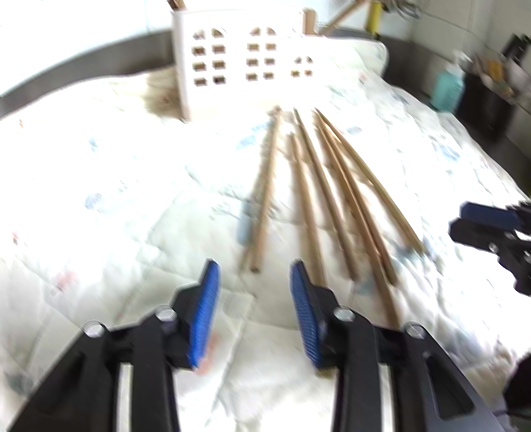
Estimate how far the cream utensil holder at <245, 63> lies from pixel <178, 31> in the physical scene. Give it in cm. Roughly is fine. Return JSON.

{"result_cm": 9}

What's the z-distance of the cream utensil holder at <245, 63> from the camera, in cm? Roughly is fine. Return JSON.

{"result_cm": 24}

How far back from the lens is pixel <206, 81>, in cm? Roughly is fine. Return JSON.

{"result_cm": 25}

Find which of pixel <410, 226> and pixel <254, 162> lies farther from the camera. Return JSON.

{"result": "pixel <254, 162>"}

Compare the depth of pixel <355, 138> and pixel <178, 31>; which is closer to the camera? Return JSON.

{"result": "pixel <178, 31>"}

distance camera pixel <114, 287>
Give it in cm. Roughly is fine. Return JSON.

{"result_cm": 14}

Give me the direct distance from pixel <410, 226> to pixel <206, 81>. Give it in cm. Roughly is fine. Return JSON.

{"result_cm": 26}

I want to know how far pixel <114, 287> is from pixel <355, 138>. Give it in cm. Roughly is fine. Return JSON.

{"result_cm": 29}

